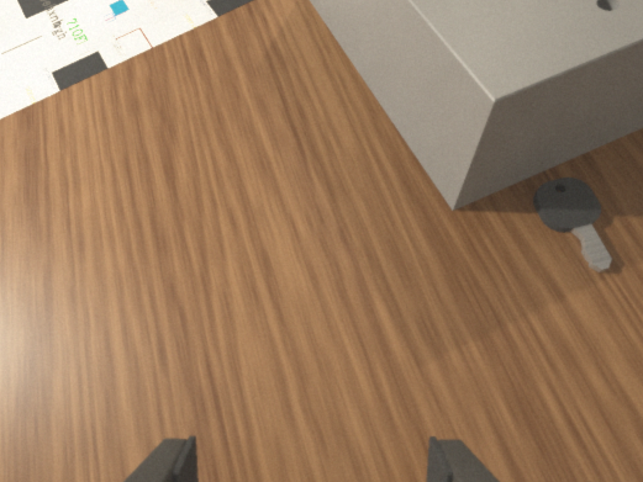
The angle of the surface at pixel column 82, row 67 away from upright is 90°.
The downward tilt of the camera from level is 62°.
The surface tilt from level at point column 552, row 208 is 0°.
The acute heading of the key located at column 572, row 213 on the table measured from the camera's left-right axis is 76°.
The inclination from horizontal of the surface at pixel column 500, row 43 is 0°.
